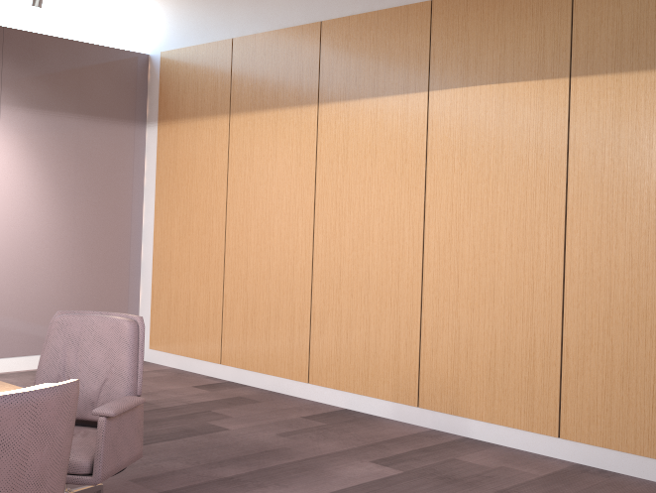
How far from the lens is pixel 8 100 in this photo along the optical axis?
756cm

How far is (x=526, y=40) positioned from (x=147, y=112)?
4220 mm

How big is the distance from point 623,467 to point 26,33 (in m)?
5.93

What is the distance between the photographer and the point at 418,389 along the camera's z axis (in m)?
6.36

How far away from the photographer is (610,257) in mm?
5392

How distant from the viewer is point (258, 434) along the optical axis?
5.86 metres

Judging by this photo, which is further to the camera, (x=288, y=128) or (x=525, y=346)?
(x=288, y=128)

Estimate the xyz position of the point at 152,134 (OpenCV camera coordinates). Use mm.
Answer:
(-1740, -1107, 8576)

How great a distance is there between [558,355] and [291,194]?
261 centimetres

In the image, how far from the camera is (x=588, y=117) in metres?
5.49

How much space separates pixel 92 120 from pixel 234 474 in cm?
443

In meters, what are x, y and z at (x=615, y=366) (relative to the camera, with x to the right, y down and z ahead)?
(1.71, 0.71, 5.37)

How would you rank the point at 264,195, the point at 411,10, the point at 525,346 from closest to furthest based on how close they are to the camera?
the point at 525,346, the point at 411,10, the point at 264,195

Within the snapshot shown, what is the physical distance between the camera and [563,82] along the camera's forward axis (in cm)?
560

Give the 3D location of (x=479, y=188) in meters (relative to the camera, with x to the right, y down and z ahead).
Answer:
(1.02, -0.39, 6.01)

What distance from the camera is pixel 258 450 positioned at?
5.45 meters

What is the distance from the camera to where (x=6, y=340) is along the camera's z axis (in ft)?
25.1

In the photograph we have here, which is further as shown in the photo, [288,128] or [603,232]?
[288,128]

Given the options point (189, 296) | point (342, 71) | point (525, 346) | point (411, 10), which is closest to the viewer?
point (525, 346)

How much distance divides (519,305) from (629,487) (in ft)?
4.22

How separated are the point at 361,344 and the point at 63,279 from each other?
3041 millimetres

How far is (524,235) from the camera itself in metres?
5.78

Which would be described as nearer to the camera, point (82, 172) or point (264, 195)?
point (264, 195)
